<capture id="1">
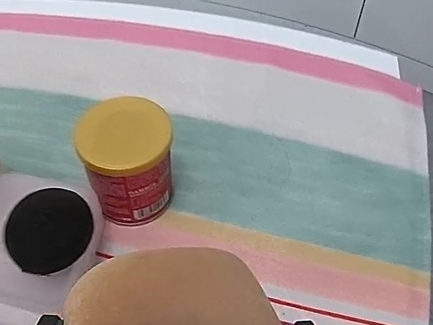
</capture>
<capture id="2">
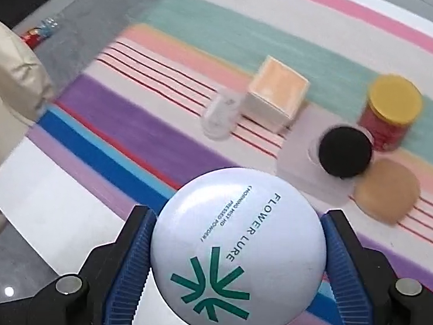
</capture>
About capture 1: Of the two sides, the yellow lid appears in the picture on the left.
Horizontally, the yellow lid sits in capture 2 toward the right.
